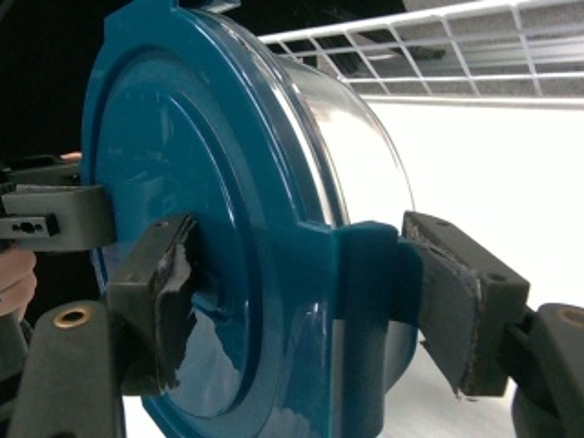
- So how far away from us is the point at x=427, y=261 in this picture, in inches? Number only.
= 3.1
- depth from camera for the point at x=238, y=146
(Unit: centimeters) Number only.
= 8.0
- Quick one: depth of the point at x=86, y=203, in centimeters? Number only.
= 14.6
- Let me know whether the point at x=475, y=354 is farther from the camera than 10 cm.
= no
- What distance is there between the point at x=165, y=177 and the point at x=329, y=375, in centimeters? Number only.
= 6.7
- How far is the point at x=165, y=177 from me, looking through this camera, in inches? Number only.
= 4.2
